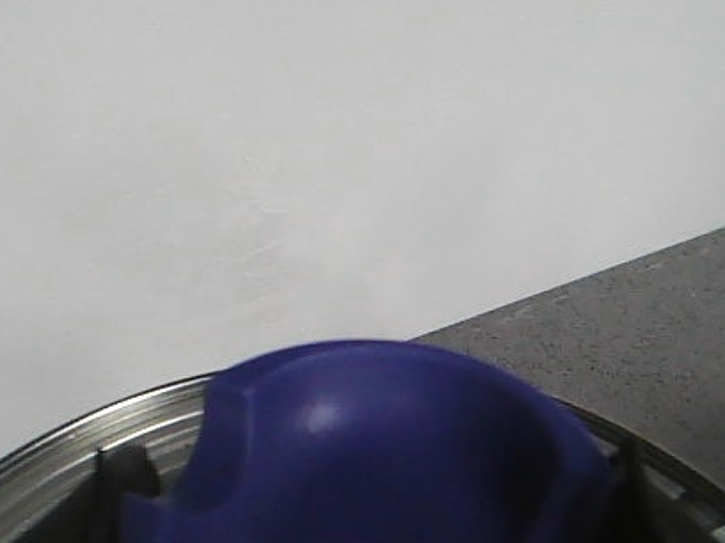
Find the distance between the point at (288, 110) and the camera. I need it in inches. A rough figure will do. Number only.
16
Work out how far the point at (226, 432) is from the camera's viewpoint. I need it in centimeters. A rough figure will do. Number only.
11
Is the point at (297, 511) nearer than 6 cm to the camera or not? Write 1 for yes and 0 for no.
0
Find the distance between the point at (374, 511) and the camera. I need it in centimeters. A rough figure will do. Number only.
11
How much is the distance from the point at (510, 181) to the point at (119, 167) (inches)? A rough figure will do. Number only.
9
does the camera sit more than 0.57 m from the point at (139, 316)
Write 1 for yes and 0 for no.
0
